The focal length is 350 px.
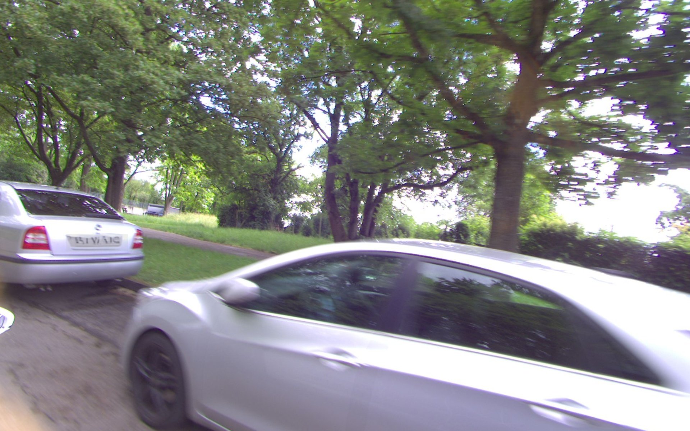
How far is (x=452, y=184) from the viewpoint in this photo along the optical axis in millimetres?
14165

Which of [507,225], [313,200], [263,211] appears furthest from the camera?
[313,200]

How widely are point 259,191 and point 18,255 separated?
74.5 ft

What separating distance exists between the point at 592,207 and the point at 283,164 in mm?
23657

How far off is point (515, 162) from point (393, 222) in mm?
18696

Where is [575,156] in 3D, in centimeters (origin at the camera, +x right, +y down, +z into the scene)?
(313, -90, 485)

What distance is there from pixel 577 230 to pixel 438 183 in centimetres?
530

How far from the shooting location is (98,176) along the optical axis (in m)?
27.0

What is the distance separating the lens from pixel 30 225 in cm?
413

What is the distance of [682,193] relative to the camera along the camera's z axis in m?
18.7

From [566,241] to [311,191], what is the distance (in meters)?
24.9

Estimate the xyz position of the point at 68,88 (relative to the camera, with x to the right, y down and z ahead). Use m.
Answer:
(-5.62, -2.66, 7.17)

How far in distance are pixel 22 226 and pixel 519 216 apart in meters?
6.52

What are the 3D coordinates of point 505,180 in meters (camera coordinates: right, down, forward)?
(2.43, -0.66, 5.43)

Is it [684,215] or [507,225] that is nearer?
[507,225]

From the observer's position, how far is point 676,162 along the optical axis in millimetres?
4623

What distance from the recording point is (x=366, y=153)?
8290mm

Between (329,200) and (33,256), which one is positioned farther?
(329,200)

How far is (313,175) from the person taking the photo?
35.0 meters

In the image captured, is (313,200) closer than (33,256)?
No

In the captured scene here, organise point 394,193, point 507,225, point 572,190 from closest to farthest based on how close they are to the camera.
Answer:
1. point 507,225
2. point 572,190
3. point 394,193

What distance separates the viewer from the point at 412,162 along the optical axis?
6.55 m

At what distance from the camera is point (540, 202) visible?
21261 mm
